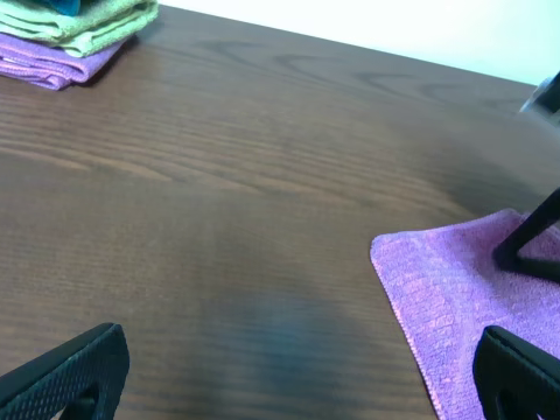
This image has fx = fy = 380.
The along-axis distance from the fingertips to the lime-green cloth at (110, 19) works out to 362 millimeters.
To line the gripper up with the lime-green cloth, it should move 194 millimeters to the left and 79 millimeters up.
